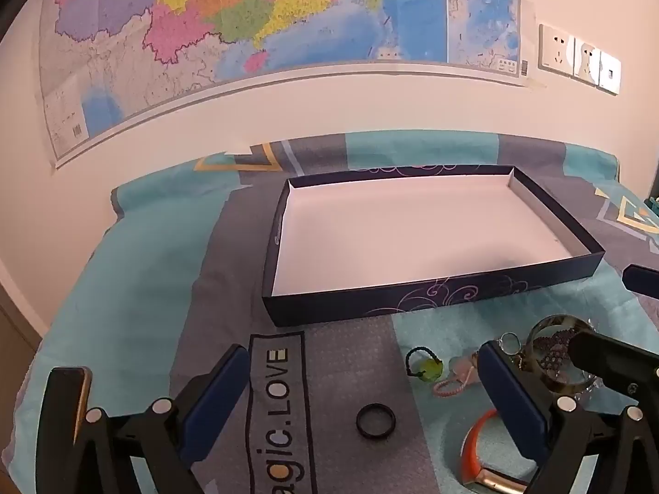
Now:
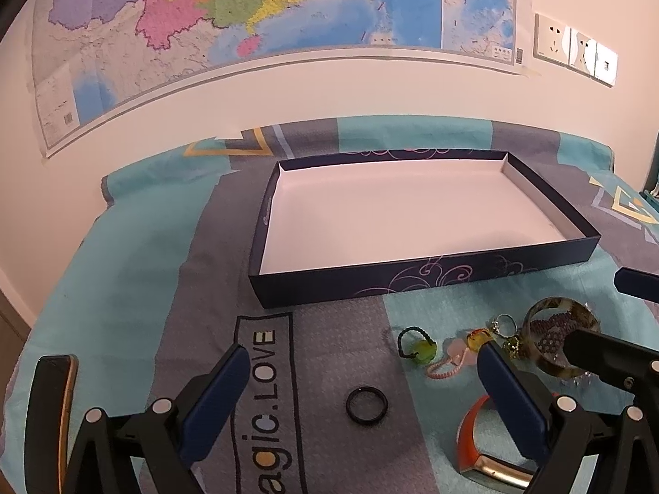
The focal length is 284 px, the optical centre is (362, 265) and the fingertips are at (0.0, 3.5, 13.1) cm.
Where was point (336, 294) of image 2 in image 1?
[346, 314]
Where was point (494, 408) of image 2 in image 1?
[498, 419]
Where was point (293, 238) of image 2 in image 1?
[303, 257]
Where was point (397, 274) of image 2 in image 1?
[406, 295]
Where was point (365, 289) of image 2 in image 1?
[374, 309]
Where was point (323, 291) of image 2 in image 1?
[333, 311]
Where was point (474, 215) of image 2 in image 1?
[481, 233]
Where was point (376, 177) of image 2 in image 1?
[384, 194]
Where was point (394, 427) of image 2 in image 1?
[402, 442]
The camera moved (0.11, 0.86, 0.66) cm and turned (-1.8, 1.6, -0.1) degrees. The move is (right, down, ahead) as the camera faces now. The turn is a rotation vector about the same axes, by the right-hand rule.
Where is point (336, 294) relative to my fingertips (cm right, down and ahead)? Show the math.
In image 1: (346, 314)
Lens distortion: small
Without the rotation = (346, 314) rotated by (1.8, -1.6, 0.1) degrees = (338, 305)
Disparity in y = 305 − 294 = 11 px
Pixels from centre = 305 − 265 = 40 px
Depth = (focal length × move down − pixels from centre × move ahead) ÷ disparity = (284 × 0.86 − 40 × 0.66) ÷ 11 = (244.24 − 26.4) ÷ 11 = 217.84 ÷ 11 = 19.8 cm
Right of the camera = (x − centre x) × depth ÷ focal length = (336 − 362) × 19.8 ÷ 284 = -1.8 cm
Down from the camera = (y − centre y) × depth ÷ focal length = (294 − 265) × 19.8 ÷ 284 = 2.0 cm
From the fingertips = (right, down, depth) − fingertips = (-1.8, 2.0, 19.8) − (0.0, 3.5, 13.1) = (-1.8, -1.5, 6.7) cm
Would the fingertips close on that exact spot? no
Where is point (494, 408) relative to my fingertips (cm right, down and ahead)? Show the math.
In image 1: (498, 419)
Lens distortion: too large to triangulate
Estimated depth ≈ 13.5 cm
Right of the camera ≈ 7.5 cm
Down from the camera ≈ 8.2 cm
From the fingertips = (right, down, depth) − fingertips = (7.5, 8.2, 13.5) − (0.0, 3.5, 13.1) = (7.5, 4.7, 0.4) cm
Would the fingertips close on that exact spot? no
